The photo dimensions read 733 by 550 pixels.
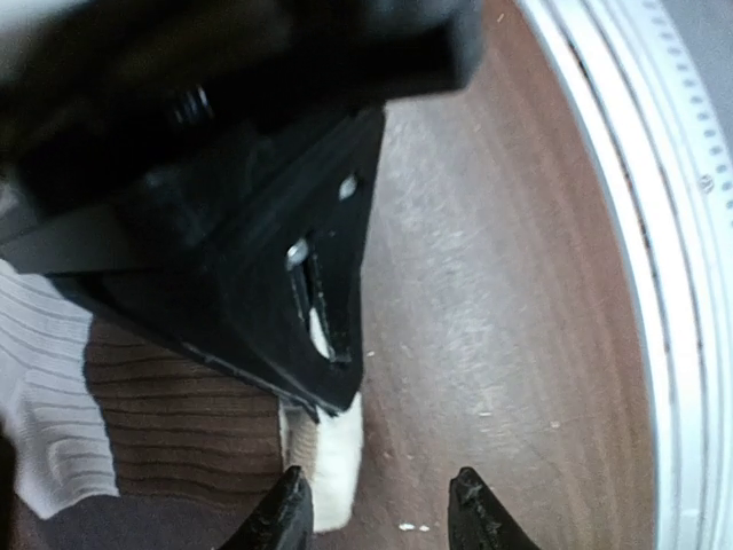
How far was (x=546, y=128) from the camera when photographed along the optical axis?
13.9cm

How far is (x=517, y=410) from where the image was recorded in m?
0.133

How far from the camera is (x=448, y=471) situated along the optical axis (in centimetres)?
12.8

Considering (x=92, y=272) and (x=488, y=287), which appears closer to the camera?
(x=92, y=272)

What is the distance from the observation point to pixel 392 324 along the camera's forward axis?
0.125m

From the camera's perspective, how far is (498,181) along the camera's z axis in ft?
0.440

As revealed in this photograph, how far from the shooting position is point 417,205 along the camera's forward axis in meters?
0.128

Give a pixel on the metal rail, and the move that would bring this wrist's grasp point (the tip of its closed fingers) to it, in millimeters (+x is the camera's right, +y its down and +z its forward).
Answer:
(676, 252), offset (147, -70, 58)

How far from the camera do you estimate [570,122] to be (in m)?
0.142

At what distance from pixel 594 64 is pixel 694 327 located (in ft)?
0.465

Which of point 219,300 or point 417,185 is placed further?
point 417,185

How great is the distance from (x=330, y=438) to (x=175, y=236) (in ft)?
0.302

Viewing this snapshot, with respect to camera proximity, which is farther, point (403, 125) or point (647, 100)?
point (647, 100)

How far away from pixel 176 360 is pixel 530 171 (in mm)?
144

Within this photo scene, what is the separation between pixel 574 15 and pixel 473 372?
18.2 centimetres

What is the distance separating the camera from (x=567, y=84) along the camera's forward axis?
143 mm

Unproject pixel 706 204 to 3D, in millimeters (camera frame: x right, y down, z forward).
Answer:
(180, -45, 155)

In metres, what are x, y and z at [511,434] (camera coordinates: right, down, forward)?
(0.051, 0.056, 0.132)
